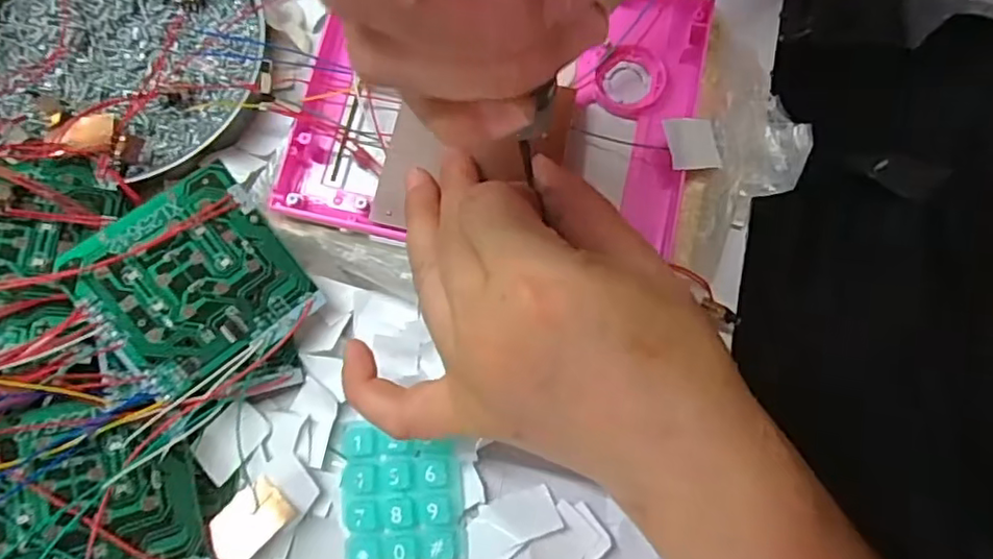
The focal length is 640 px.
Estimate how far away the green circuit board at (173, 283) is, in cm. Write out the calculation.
Edges: (102, 343), (269, 224)
True span ≈ 8.1 cm
Span in the image = sqrt((269 - 102)^2 + (343 - 224)^2) = 205 px
Depth = focal length * true span / span in the image = 640 * 8.1 / 205 = 25.3 cm
